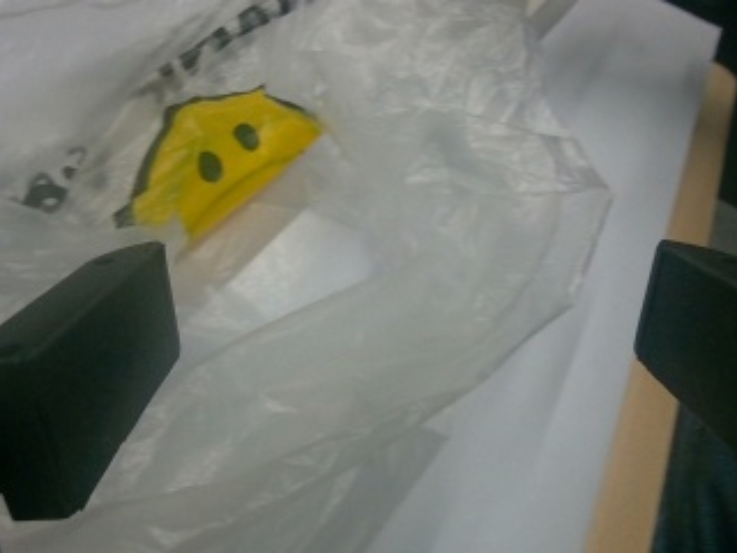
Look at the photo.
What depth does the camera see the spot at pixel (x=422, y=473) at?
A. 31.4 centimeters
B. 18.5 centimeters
B
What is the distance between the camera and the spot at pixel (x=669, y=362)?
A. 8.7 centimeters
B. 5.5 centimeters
A
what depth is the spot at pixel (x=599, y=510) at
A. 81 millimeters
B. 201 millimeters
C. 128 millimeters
B
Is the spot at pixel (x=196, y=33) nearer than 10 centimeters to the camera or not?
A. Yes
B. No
B
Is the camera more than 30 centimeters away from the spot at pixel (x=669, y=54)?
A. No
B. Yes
B
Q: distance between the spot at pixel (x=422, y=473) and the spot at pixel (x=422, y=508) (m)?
0.012 meters
